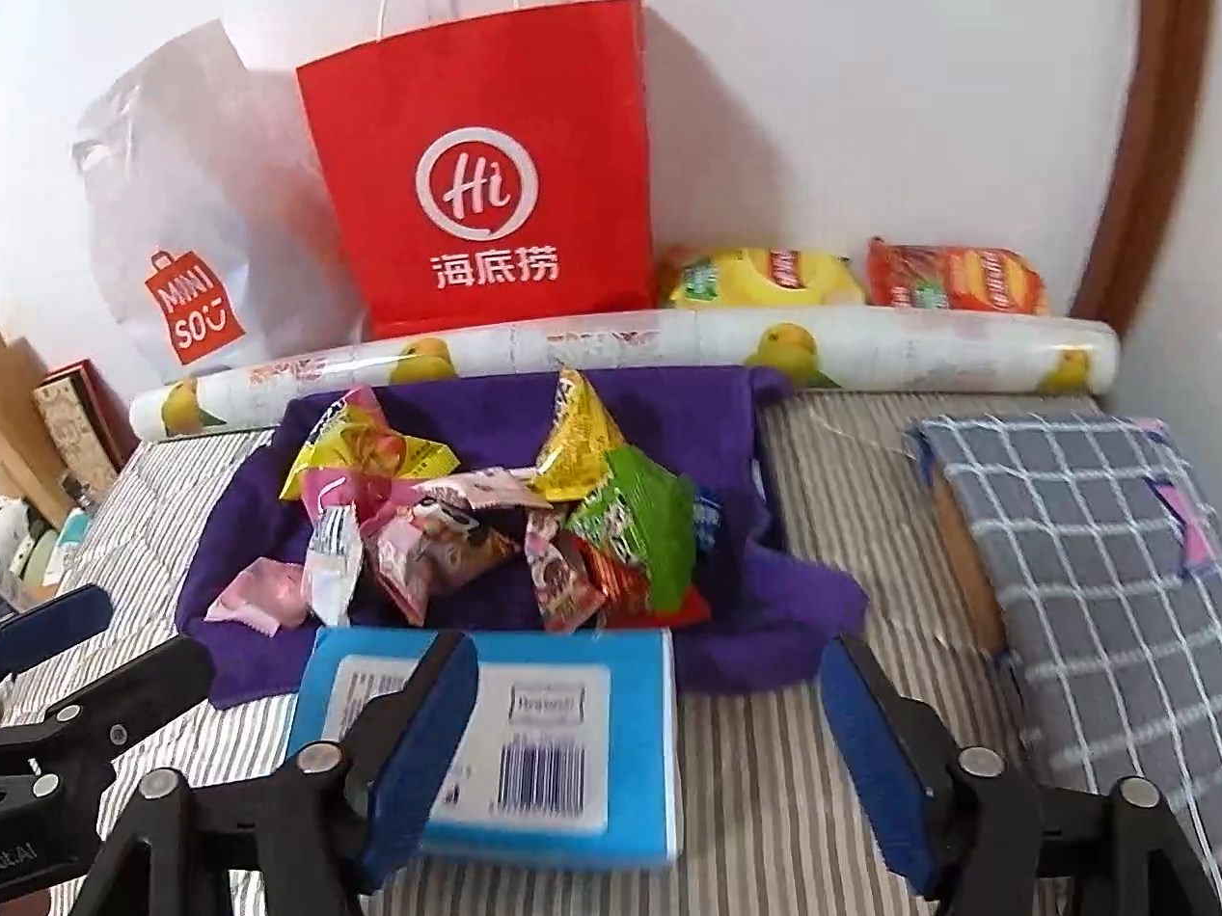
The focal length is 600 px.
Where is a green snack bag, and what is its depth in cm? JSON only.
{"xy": [636, 515], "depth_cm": 24.7}
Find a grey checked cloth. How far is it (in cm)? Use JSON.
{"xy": [1145, 659], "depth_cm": 22.2}
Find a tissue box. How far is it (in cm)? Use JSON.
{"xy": [566, 759], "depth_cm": 18.9}
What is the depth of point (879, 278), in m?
0.461
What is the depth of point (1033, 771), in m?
0.211
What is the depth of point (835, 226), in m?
0.478
